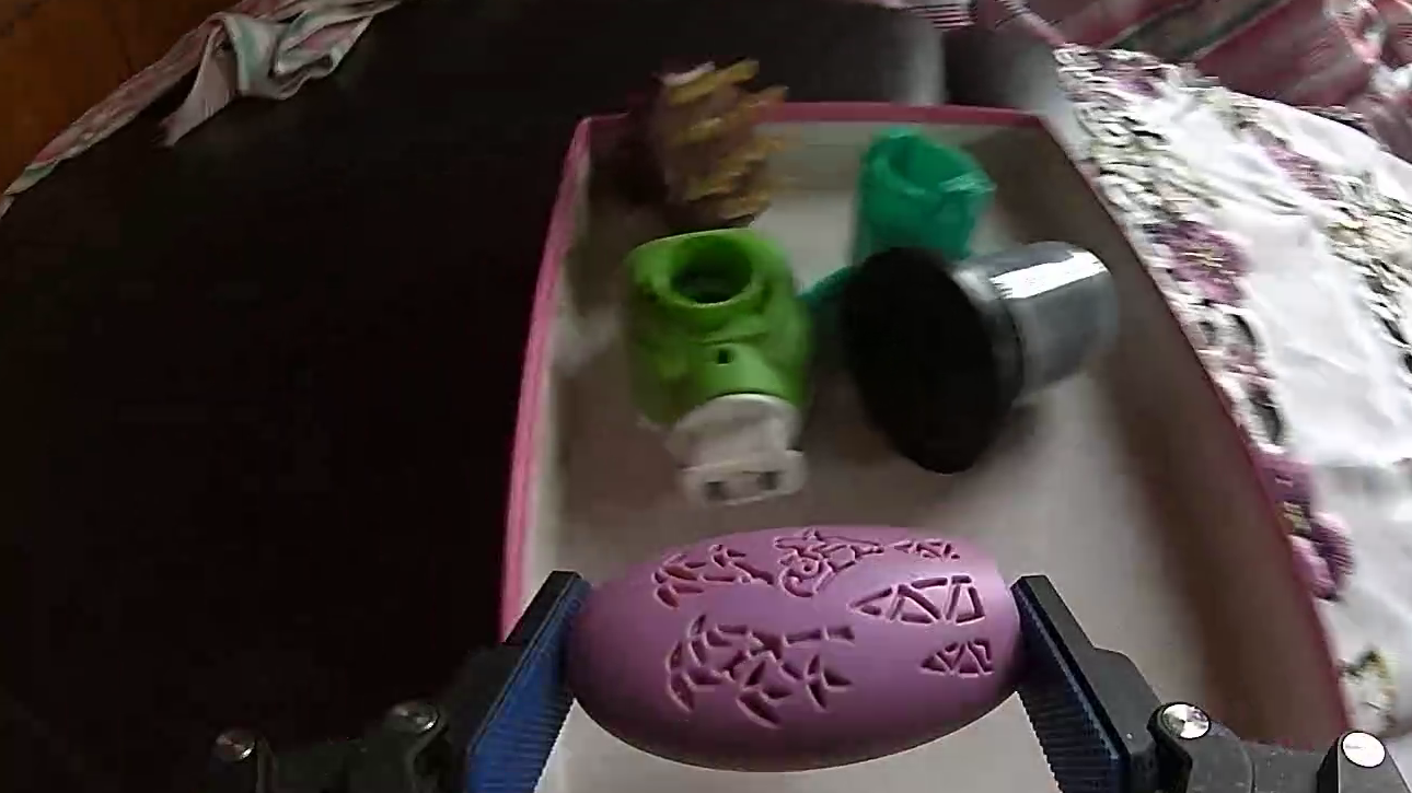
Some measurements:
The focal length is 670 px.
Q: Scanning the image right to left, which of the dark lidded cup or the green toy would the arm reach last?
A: the green toy
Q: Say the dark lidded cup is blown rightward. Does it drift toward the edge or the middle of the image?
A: the edge
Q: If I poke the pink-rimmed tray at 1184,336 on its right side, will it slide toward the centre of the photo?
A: yes
